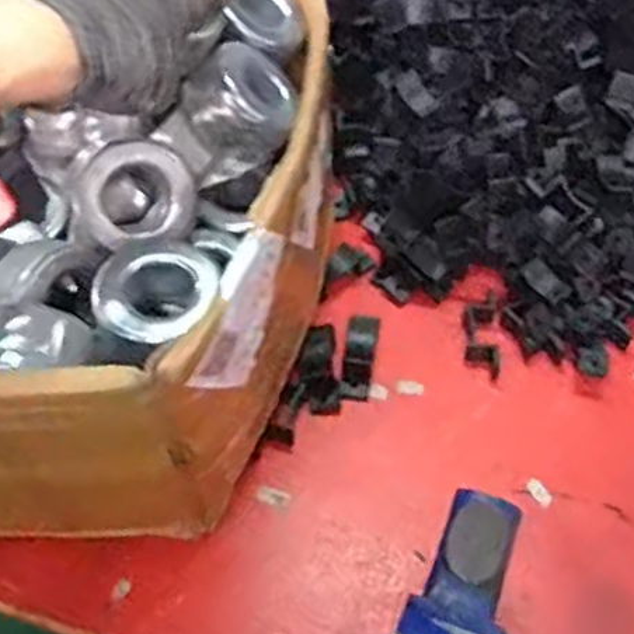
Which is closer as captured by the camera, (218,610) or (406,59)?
(218,610)

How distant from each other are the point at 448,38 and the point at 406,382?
25.6cm

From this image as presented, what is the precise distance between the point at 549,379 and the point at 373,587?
18.2 cm

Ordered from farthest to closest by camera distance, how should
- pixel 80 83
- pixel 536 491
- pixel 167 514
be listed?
pixel 536 491 → pixel 167 514 → pixel 80 83

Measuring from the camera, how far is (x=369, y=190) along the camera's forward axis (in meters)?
0.647

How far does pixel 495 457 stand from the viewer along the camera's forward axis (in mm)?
552

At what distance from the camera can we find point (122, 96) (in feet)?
1.299

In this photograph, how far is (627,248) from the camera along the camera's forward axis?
0.588m

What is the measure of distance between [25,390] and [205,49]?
0.714 feet

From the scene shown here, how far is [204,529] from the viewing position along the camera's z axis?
519 mm

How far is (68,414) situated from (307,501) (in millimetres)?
188

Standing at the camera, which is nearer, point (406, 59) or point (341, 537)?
point (341, 537)

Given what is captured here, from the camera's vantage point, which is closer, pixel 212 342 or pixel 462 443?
pixel 212 342

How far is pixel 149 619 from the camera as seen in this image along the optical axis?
51.1 cm

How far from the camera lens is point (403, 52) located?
0.640 metres

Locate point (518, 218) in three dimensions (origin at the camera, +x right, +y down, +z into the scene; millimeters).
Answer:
(139, -68, 586)

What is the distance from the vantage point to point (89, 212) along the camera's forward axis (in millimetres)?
465

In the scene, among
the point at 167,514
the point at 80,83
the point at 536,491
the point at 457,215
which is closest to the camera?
the point at 80,83

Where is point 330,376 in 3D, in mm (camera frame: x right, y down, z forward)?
(11, 39, 580)

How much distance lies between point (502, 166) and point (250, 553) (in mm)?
302

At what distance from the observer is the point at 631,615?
49.4 centimetres

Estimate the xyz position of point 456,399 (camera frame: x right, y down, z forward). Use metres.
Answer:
(0.094, 0.055, 0.575)

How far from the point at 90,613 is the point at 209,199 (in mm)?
243
